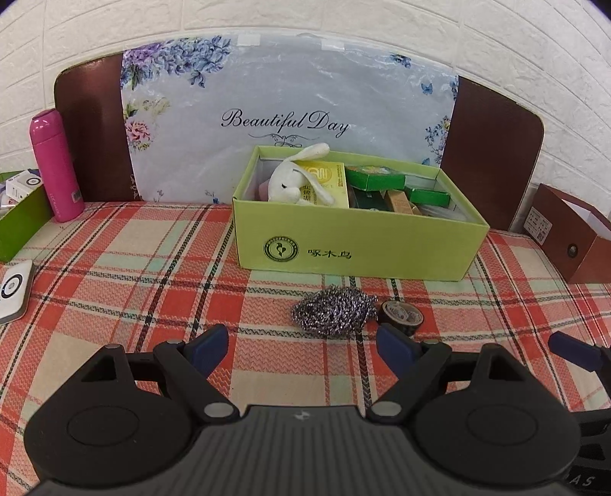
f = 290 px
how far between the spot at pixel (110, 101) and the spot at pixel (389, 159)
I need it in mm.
432
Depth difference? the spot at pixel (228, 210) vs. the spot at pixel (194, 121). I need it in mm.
60
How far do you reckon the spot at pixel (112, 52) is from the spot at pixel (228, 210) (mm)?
329
